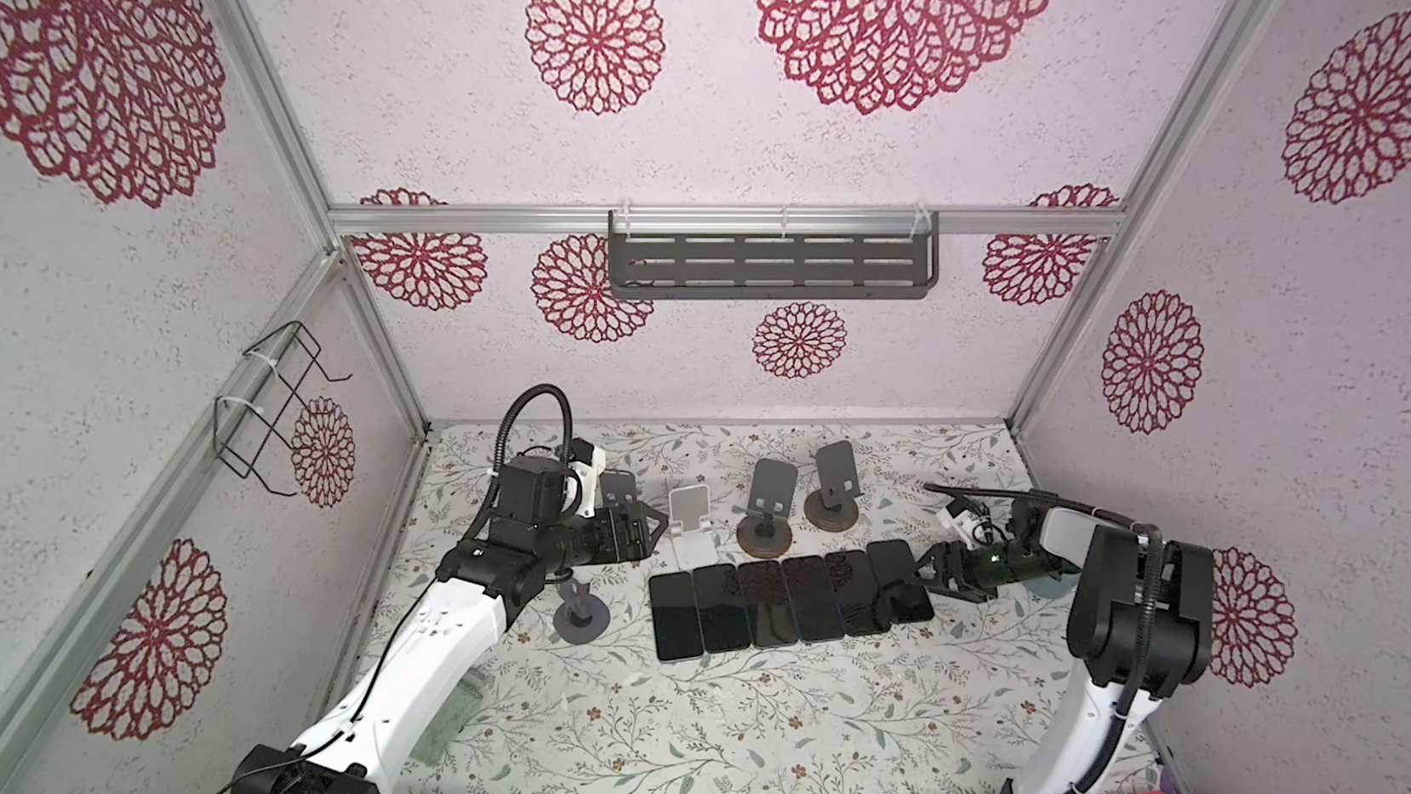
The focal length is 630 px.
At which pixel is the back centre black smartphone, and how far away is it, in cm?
(682, 638), 94.8 cm
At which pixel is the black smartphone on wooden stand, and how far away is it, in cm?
(720, 599), 100.0 cm
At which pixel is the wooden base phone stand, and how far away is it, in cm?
(765, 532), 106.1 cm
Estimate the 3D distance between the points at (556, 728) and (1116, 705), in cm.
65.4
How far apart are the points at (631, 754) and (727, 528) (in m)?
0.396
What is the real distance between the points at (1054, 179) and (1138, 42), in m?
0.172
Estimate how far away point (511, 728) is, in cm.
86.8
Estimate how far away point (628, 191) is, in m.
0.928
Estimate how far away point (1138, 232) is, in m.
0.949
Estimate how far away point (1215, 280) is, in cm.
82.3
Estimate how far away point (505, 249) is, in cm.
100.0
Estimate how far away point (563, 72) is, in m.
0.813
